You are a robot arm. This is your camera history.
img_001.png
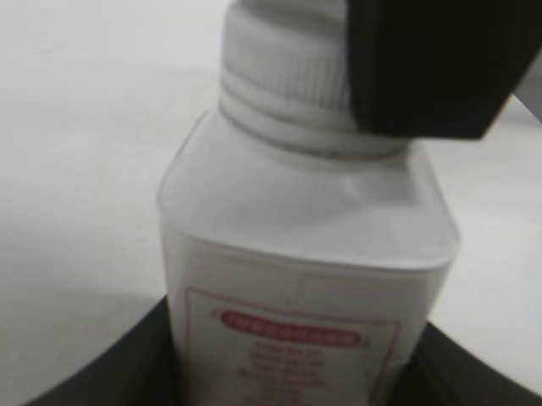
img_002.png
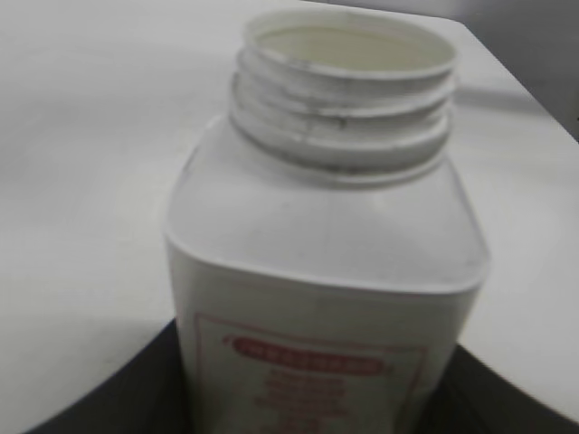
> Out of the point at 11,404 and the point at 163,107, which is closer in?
point at 11,404
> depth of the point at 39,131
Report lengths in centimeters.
27.4
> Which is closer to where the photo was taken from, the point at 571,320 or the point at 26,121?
point at 571,320
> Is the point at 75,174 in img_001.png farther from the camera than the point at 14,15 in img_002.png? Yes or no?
No.
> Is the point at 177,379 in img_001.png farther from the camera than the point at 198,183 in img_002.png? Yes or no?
No.
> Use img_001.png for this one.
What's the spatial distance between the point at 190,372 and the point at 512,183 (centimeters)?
26.4
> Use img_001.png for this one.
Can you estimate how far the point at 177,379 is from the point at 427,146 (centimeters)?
26.3
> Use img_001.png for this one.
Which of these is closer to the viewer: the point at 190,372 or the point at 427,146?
point at 190,372
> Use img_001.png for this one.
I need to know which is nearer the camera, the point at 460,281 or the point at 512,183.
point at 460,281
